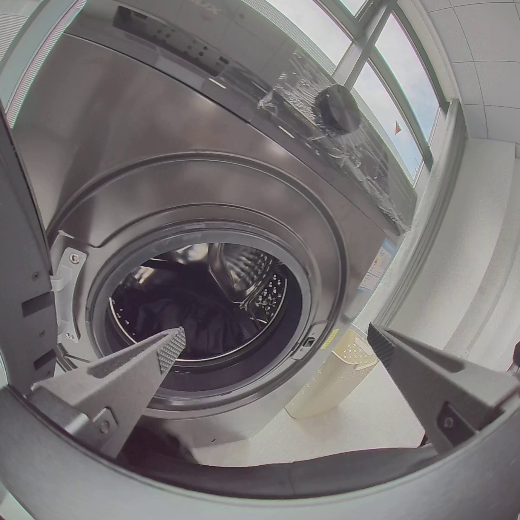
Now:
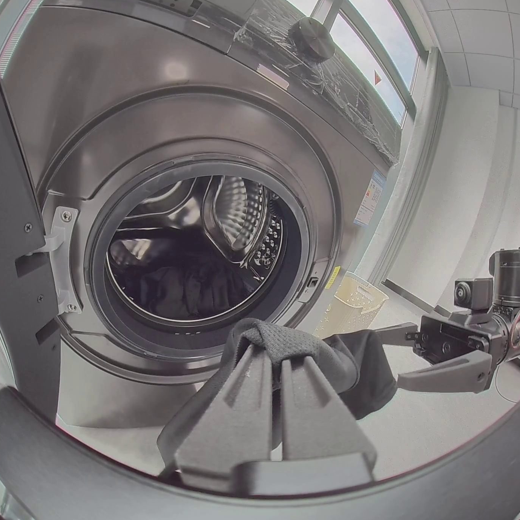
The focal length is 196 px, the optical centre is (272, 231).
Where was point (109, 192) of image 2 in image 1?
[118, 245]
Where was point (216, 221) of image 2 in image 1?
[222, 260]
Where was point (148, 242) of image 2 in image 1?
[152, 270]
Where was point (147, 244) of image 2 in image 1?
[150, 272]
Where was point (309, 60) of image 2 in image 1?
[332, 132]
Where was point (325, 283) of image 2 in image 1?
[321, 344]
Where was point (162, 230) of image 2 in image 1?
[167, 263]
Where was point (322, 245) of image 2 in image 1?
[323, 310]
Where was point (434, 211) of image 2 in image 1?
[442, 264]
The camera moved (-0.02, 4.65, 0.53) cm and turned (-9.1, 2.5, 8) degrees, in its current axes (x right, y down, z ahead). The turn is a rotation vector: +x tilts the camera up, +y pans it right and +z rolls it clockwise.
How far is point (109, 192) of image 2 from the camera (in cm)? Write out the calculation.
Match in image 1: (118, 245)
Lens distortion: too large to triangulate
Depth ≈ 15.2 cm
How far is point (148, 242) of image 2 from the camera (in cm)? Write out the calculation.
Match in image 1: (152, 270)
Lens distortion: too large to triangulate
Depth ≈ 44.7 cm
